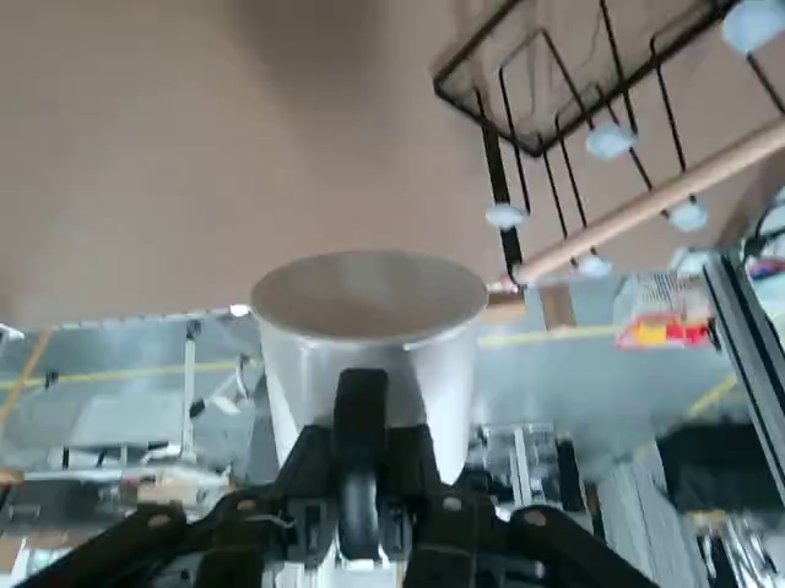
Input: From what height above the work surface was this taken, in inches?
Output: 13.9
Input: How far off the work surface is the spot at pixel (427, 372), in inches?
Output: 11.9
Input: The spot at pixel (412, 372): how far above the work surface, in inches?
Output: 12.0
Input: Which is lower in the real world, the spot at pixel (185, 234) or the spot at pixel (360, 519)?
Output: spot at pixel (185, 234)
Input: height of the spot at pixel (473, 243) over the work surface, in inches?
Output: 0.0
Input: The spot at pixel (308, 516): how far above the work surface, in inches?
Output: 13.5
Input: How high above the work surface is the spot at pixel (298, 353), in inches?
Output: 11.7
